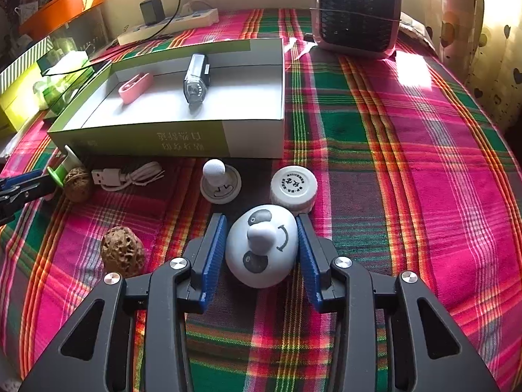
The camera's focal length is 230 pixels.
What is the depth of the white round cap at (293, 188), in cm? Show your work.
True span ≈ 2.6 cm
Opposite edges: (270, 182), (315, 195)
Apparent span = √((315 − 270)² + (195 − 182)²) = 47 px
Depth = focal length × true span / apparent span = 230 × 2.6 / 47 = 12.7 cm
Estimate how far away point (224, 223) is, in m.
0.111
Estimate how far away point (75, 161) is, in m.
0.150
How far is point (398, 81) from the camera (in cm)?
22.3
